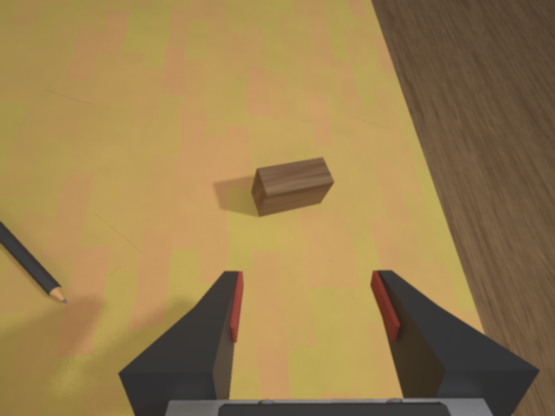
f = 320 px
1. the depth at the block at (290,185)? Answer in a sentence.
Seen from the camera, the block at (290,185) lies at a depth of 237 mm.
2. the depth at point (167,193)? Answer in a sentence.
Seen from the camera, point (167,193) lies at a depth of 255 mm.
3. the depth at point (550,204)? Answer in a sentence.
Seen from the camera, point (550,204) lies at a depth of 1542 mm.
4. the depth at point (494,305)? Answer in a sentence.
Seen from the camera, point (494,305) lies at a depth of 1229 mm.
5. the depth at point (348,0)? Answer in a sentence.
Seen from the camera, point (348,0) lies at a depth of 440 mm.
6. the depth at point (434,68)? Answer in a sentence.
Seen from the camera, point (434,68) lies at a depth of 1871 mm.
